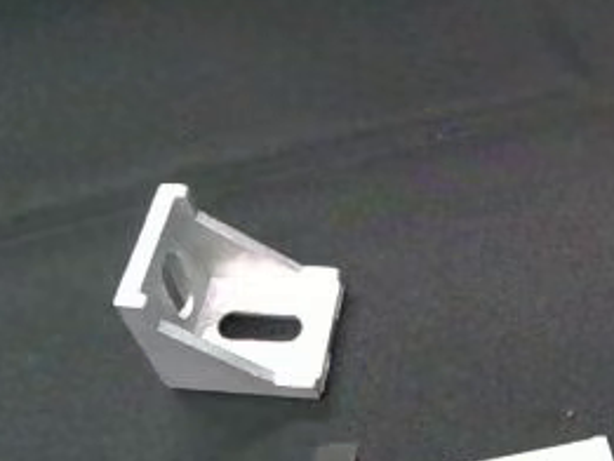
<question>quick q: the spot at (288,398) farther from cam than the spot at (328,170)?
(A) Yes
(B) No</question>
<answer>B</answer>
<question>What is the depth value of the spot at (36,194)?
(A) 0.08 m
(B) 0.30 m
(C) 0.16 m
(D) 0.57 m</question>
<answer>B</answer>
<question>Verify: the spot at (346,10) has smaller depth from the camera than the spot at (497,186).
(A) No
(B) Yes</question>
<answer>A</answer>
<question>What's the depth of the spot at (443,274) in this frame?
(A) 0.25 m
(B) 0.37 m</question>
<answer>A</answer>
<question>Roughly how far is the spot at (288,398) from the spot at (497,186) in the actual scene?
(A) 0.17 m
(B) 0.09 m
(C) 0.04 m</question>
<answer>B</answer>
<question>How far apart, point to point, are the spot at (36,194) and the spot at (346,10)?
(A) 0.12 m
(B) 0.08 m</question>
<answer>A</answer>
